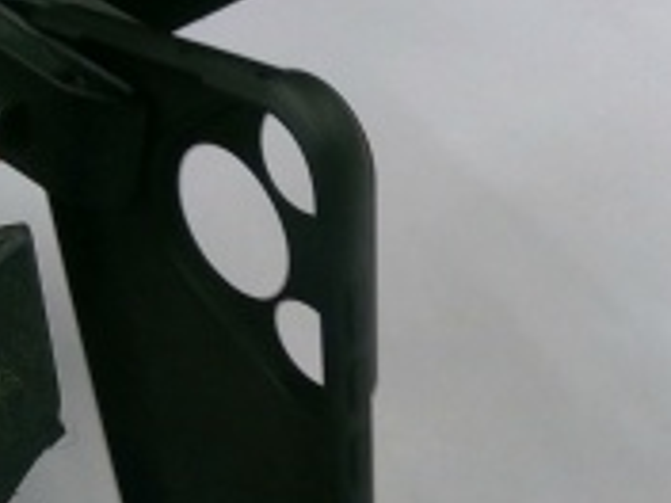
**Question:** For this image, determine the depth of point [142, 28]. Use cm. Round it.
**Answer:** Around 15 centimetres.

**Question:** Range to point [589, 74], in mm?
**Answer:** 383 millimetres from the camera.

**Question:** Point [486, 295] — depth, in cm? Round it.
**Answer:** Roughly 31 centimetres.

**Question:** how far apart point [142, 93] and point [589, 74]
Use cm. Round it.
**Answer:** Approximately 29 centimetres.

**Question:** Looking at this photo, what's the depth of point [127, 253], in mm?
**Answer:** Roughly 160 millimetres from the viewpoint.

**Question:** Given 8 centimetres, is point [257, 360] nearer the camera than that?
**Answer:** No.

